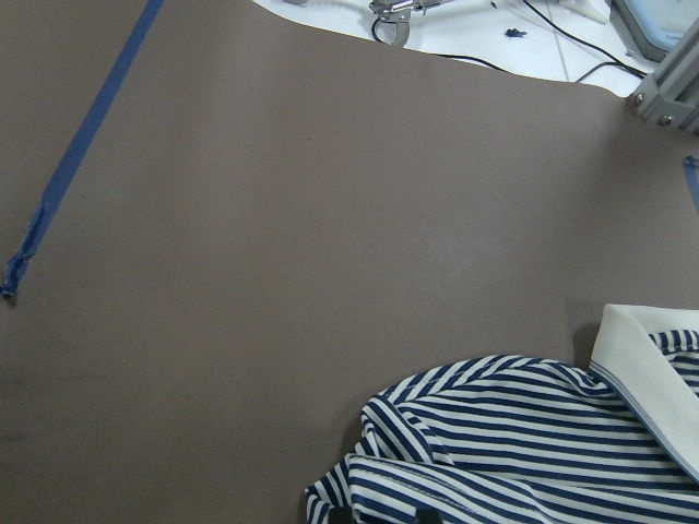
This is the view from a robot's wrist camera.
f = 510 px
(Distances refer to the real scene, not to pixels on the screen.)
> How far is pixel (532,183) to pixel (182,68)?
Around 239 millimeters, point to point.
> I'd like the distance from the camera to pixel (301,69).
350 millimeters or so.
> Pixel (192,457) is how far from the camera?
Approximately 205 millimeters.
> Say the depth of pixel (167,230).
259 millimeters or so.
